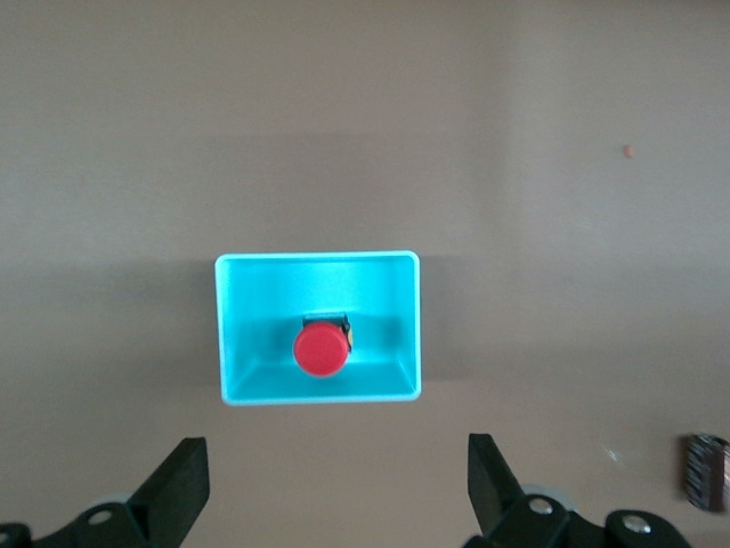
From the image, the width of the red button at (x=321, y=345) is estimated at 1.5 inches.
Measured from the camera, the red button at (x=321, y=345) is 12.0 inches away.
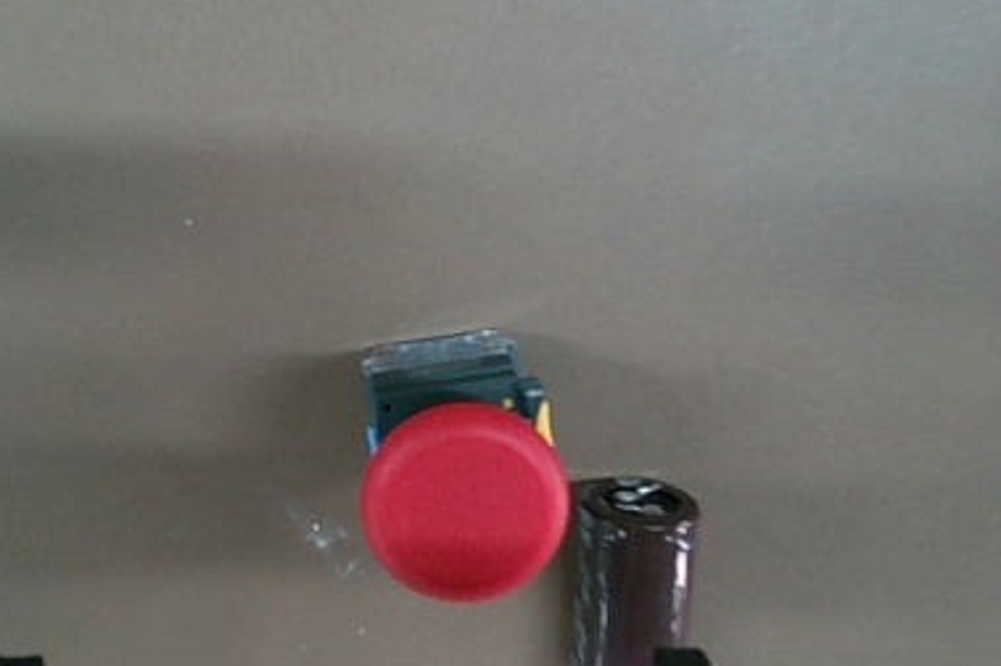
Measured from the camera, the dark cylinder at (x=637, y=527) is 9.6 inches away.
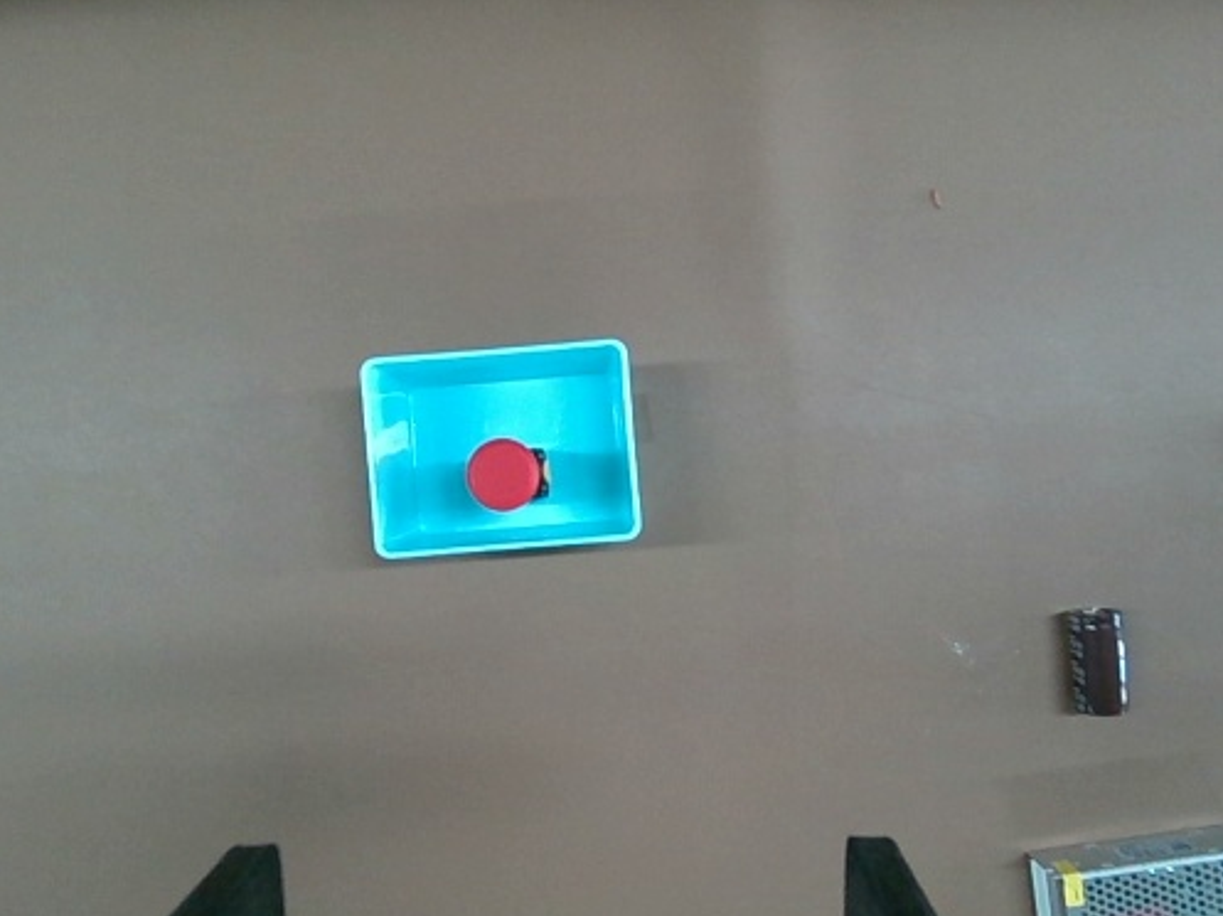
Measured from the camera, the red button at (x=505, y=469) is 19.8 inches away.
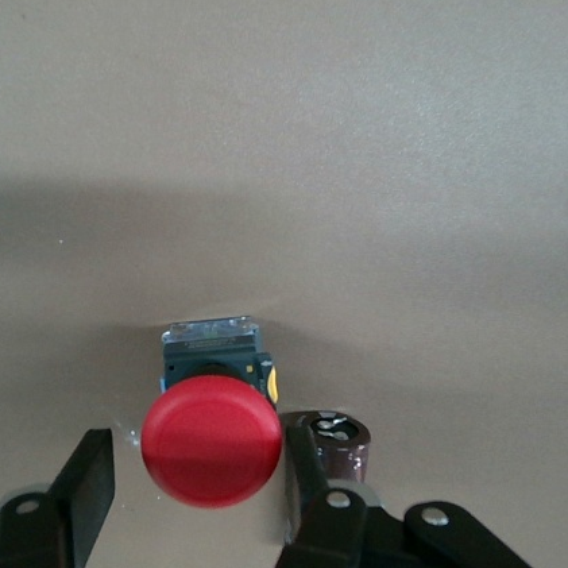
Measured from the camera, the red button at (x=211, y=433) is 5.3 inches away.
